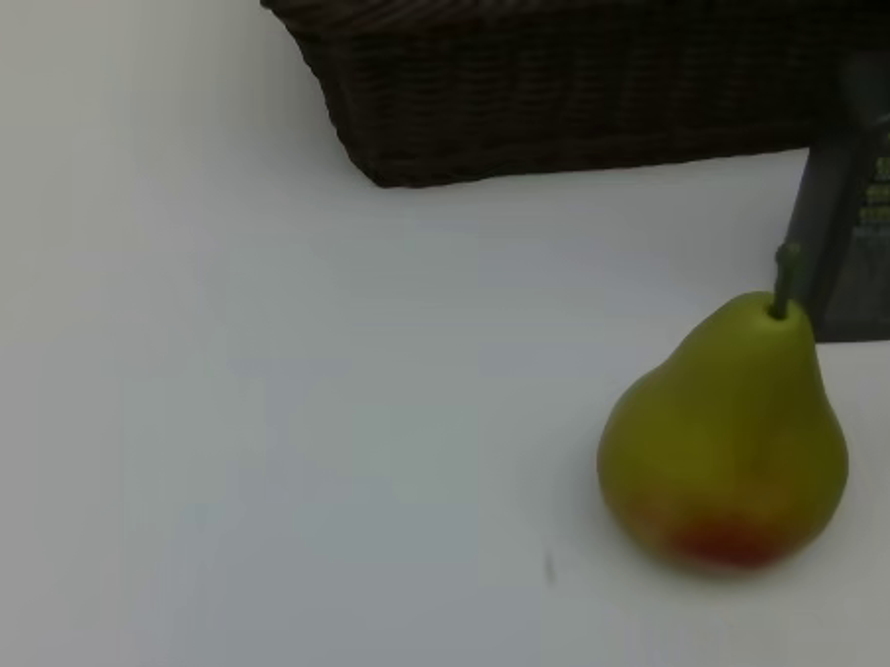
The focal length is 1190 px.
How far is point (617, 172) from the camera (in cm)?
49.2
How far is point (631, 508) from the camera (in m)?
0.353
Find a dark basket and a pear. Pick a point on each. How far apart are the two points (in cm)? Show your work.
Dark basket: pixel (445, 89), depth ~ 45.3 cm
Pear: pixel (721, 453), depth ~ 32.9 cm
Difference in the image plane ~ 15.3 cm
Depth difference = 45.3 - 32.9 = 12.4 cm
Total distance = sqrt(difference in the image plane**2 + depth difference**2) = sqrt(15.3**2 + 12.4**2) = 19.7 cm
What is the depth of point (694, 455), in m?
0.333
